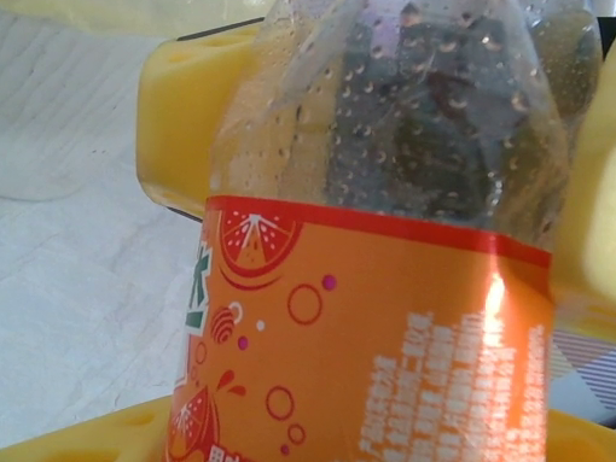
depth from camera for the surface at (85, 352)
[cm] The surface at (85, 352) sits about 37.7 centimeters away.
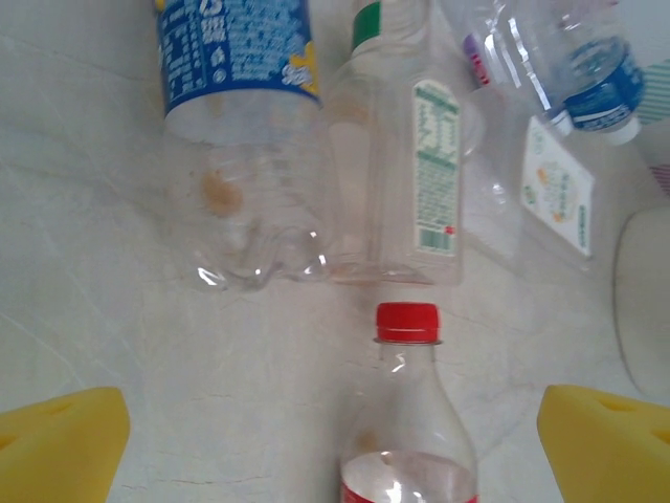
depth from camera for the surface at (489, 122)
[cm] The surface at (489, 122) sits about 22.6 centimeters away.
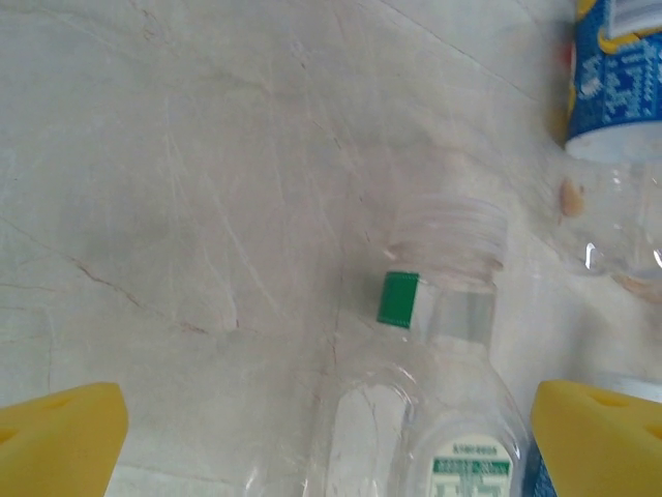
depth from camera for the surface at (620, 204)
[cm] The surface at (620, 204) sits about 23.1 centimeters away.
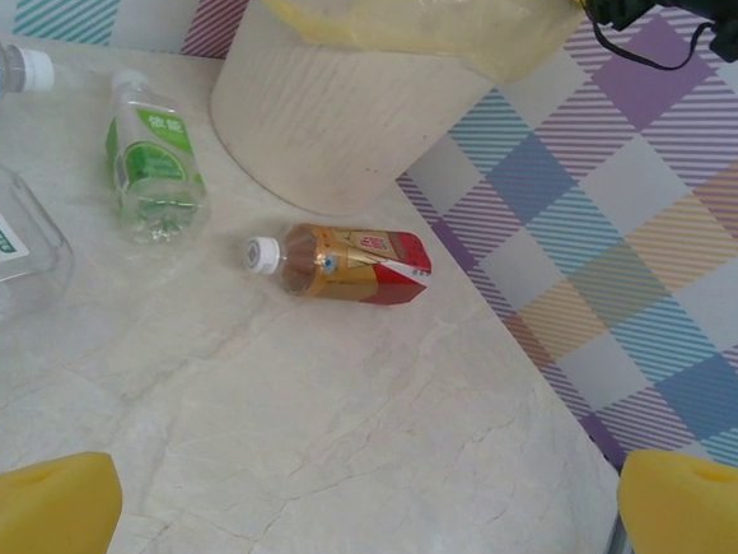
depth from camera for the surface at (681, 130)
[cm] The surface at (681, 130) sits about 55.8 centimeters away.
